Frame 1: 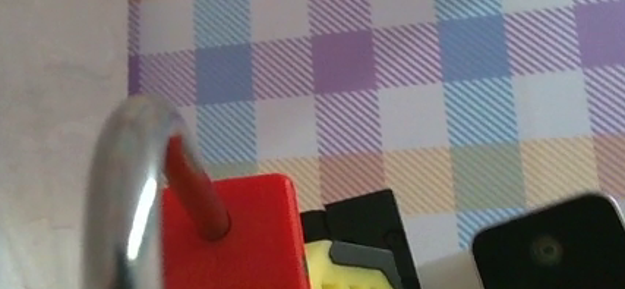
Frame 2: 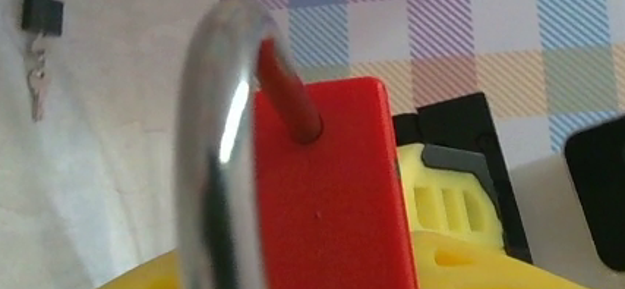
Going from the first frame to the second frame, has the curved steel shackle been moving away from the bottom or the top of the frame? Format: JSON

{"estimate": "the bottom"}

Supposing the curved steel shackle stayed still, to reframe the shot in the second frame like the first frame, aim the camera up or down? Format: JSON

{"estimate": "up"}

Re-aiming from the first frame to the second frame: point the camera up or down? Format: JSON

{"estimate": "down"}

